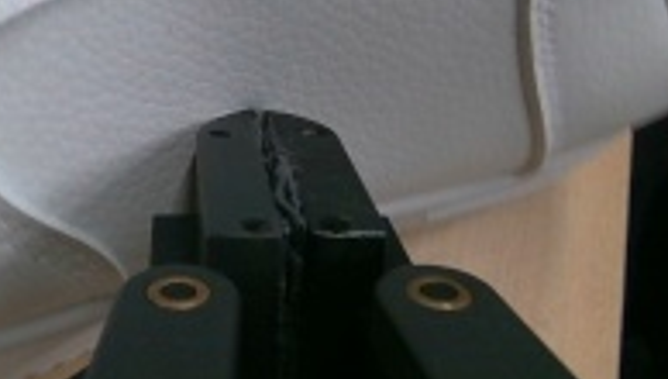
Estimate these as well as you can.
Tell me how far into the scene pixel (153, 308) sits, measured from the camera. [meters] Its depth is about 0.068 meters.
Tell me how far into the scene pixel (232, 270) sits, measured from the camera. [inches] Roughly 3.1 inches from the viewpoint.
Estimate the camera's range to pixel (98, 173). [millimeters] Roughly 99 millimeters.
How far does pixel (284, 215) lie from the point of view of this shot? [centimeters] The camera is 8.6 centimeters from pixel (284, 215).
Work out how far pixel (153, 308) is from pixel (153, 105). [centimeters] Somewhere around 3.9 centimeters.
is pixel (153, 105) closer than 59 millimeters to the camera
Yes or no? No.
